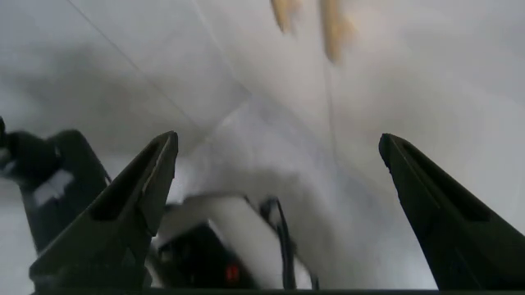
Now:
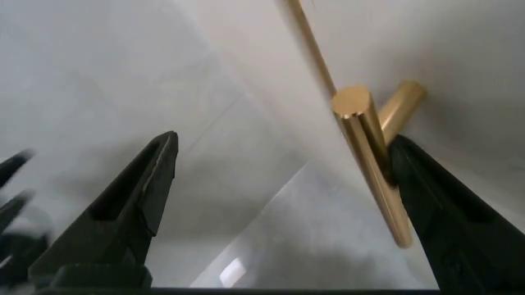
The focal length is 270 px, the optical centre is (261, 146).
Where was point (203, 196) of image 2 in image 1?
[152, 115]
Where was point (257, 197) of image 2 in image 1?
[203, 123]
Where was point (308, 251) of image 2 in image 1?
[247, 169]
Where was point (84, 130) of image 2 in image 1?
[30, 23]
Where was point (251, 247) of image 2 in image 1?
[195, 168]
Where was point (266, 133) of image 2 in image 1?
[216, 62]
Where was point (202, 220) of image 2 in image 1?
[150, 140]
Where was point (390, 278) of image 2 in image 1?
[309, 186]
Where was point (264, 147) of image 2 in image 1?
[213, 75]
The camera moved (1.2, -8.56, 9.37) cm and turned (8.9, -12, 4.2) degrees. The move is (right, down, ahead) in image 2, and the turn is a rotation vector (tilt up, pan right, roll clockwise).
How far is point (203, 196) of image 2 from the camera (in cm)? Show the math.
Same point in image 1: (152, 115)
Lens distortion: small
Corrected for the turn = (152, 115) rotated by (-8.9, 12, -4.2) degrees = (213, 163)
Parallax in y = 163 - 196 = -33 px
Pixels from centre = 163 - 146 = 17 px
Depth = (focal length * move down - pixels from centre * move ahead) / parallax = (270 * (-8.56) - 17 * 9.37) / (-33) = (-2311.2 - 159.29) / (-33) = -2470.49 / (-33) = 74.9 cm
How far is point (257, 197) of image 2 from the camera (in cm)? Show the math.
Same point in image 1: (203, 123)
Lens distortion: small
Corrected for the turn = (203, 123) rotated by (-8.9, 12, -4.2) degrees = (261, 167)
Parallax in y = 167 - 197 = -30 px
Pixels from centre = 167 - 146 = 21 px
Depth = (focal length * move down - pixels from centre * move ahead) / parallax = (270 * (-8.56) - 21 * 9.37) / (-30) = (-2311.2 - 196.77) / (-30) = -2507.97 / (-30) = 83.6 cm
